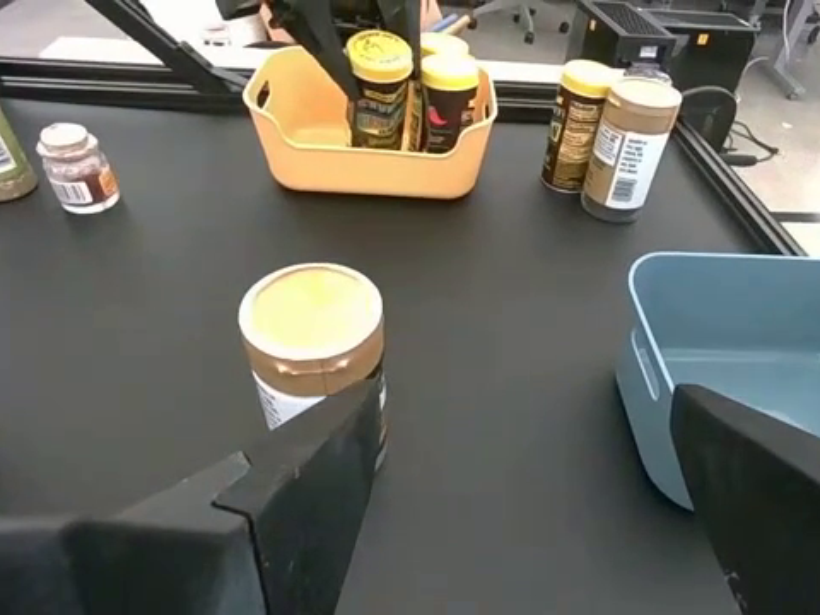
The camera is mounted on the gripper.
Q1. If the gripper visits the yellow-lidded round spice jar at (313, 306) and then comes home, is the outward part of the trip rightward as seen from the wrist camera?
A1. No

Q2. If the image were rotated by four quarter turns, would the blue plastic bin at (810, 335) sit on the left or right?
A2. Right

